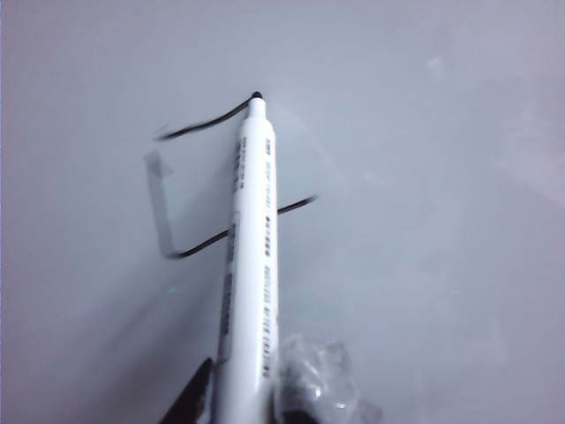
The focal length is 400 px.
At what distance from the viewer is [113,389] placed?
0.212 metres

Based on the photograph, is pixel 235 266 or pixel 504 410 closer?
pixel 235 266

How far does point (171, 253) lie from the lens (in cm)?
19.6

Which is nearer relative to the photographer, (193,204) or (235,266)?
(235,266)

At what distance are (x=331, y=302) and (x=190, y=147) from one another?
3.82 inches

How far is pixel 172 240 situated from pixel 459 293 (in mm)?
135

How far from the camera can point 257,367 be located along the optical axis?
90mm

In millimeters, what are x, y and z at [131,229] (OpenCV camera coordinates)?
(-76, 9, 197)

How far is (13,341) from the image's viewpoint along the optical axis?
212 millimetres

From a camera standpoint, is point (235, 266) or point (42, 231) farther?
point (42, 231)

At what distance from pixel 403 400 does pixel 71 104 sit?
0.689ft

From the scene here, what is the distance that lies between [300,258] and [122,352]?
0.351ft

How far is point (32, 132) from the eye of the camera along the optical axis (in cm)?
19.2

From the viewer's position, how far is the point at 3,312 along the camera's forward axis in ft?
0.689

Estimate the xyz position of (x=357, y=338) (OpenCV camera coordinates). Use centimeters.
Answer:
(3.3, 6.1, 19.1)

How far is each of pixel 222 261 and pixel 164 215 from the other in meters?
0.035

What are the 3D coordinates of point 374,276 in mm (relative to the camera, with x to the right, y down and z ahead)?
(40, 30, 182)

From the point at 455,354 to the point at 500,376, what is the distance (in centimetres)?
2.2

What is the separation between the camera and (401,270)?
7.14 inches

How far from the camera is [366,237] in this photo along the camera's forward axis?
181 millimetres

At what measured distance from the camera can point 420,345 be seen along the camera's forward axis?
0.610 ft
